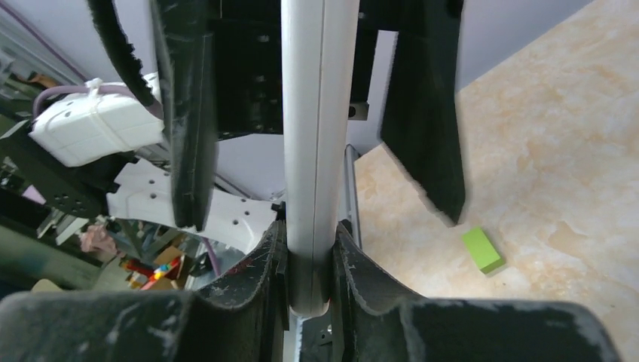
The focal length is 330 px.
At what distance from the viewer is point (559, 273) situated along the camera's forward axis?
0.304 m

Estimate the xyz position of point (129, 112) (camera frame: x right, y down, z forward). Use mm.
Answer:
(-167, -62, 284)

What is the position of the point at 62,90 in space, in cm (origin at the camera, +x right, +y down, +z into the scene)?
(-26.9, -9.7, 33.8)

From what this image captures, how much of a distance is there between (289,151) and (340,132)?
0.048ft

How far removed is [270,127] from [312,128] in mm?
82

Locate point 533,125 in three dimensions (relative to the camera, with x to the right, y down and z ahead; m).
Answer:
(0.275, -0.074, 0.415)

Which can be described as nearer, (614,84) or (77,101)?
(77,101)

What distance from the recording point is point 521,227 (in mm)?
355

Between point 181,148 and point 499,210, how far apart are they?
387 millimetres

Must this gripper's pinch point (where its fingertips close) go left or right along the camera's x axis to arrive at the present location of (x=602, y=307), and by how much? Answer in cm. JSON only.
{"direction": "right", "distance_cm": 24.1}

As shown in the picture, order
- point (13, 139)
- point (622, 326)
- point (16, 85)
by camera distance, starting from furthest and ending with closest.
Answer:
point (16, 85), point (13, 139), point (622, 326)

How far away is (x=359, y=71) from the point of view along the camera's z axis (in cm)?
17.0

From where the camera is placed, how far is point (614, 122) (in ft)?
1.137

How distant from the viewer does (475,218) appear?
400 millimetres

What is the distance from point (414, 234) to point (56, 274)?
4230 millimetres

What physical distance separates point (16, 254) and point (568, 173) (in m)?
4.425

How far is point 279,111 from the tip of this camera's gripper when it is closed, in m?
0.058

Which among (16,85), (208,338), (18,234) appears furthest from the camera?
(18,234)

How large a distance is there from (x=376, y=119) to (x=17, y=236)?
4.139 m

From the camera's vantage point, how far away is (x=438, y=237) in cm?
42.2

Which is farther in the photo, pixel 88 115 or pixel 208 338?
pixel 88 115

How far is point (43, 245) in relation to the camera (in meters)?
3.372

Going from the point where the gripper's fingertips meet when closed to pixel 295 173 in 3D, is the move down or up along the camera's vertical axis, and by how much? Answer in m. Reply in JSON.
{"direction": "up", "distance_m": 0.023}

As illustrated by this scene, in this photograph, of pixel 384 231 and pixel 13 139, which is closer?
pixel 13 139

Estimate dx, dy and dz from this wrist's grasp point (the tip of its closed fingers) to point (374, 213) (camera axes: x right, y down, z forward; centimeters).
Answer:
(9.3, 3.0, 38.7)

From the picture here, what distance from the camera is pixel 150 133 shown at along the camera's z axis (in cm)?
30.0

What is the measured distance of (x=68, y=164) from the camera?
32.9cm
